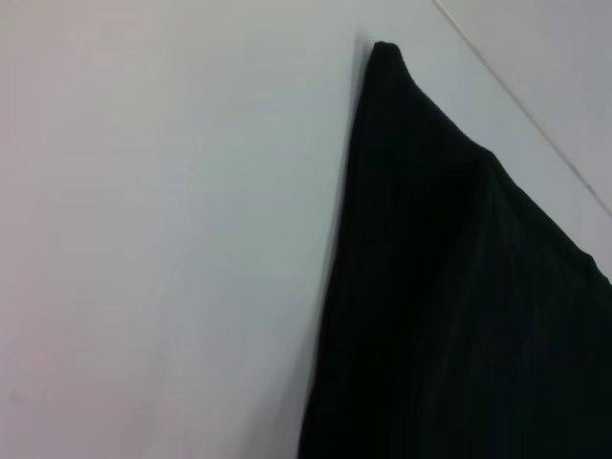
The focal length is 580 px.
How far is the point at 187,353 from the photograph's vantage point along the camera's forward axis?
0.575 ft

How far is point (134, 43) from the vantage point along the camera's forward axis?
183mm

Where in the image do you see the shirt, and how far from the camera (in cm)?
(459, 288), 27.5 cm

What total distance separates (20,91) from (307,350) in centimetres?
12.4

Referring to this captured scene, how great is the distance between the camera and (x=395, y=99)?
27.5 centimetres

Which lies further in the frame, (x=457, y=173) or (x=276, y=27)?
(x=457, y=173)

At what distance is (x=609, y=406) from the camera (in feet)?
1.313

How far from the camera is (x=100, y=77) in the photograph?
0.172 meters

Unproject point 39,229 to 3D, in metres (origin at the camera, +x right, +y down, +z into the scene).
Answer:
(-0.067, -0.001, 0.151)

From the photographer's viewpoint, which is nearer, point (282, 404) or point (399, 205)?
point (282, 404)

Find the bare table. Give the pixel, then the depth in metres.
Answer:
[144, 239], 0.172 metres

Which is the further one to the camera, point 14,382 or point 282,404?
point 282,404

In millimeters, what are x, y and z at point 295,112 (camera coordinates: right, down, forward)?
(-1, -48, 231)

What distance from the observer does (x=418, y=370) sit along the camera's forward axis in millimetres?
242

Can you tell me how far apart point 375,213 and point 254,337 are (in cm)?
8.4

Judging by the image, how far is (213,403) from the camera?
7.03 inches

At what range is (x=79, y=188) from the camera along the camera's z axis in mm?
161

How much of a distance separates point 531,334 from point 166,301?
23.8 cm

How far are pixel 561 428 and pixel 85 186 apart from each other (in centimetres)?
30.6
